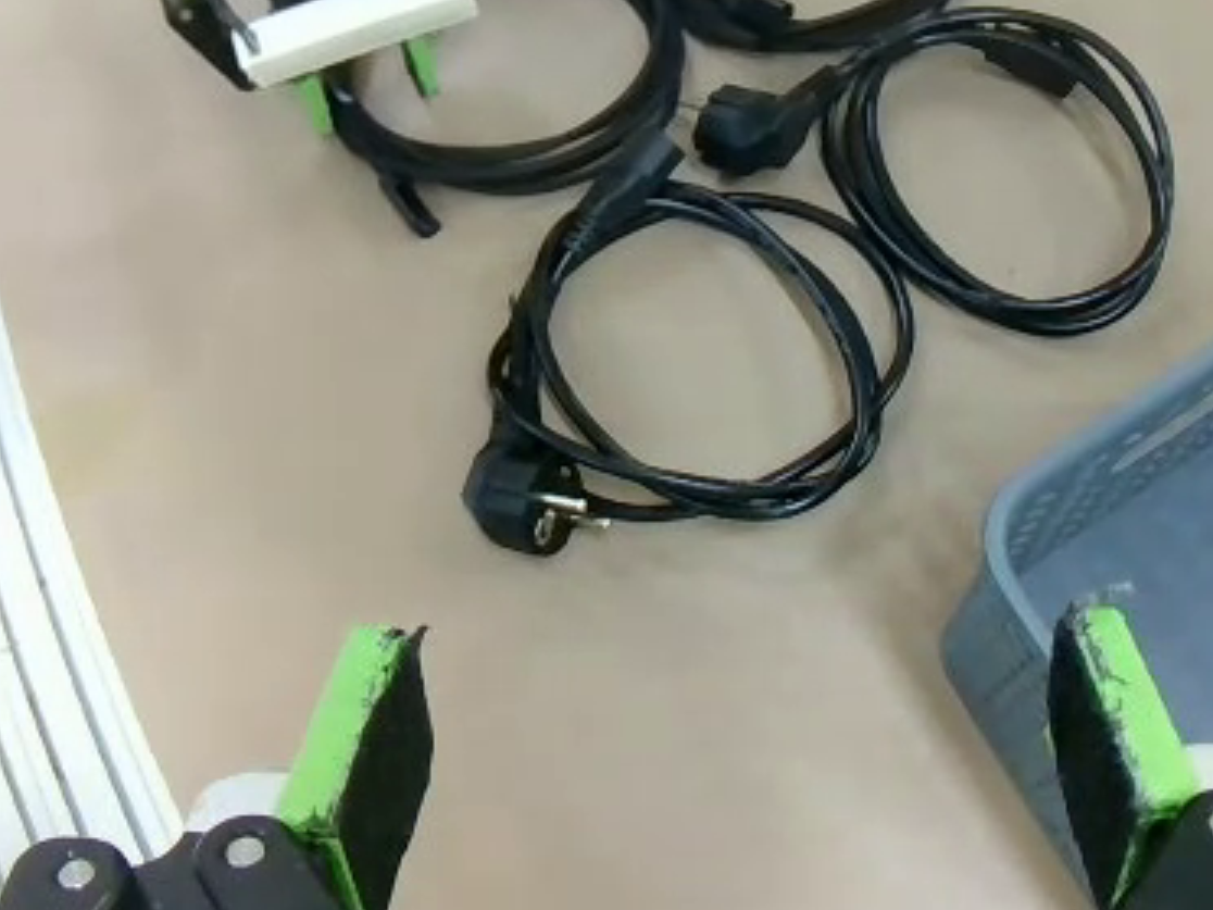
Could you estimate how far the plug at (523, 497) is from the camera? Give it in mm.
~401 mm.
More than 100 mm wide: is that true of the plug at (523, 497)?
No.
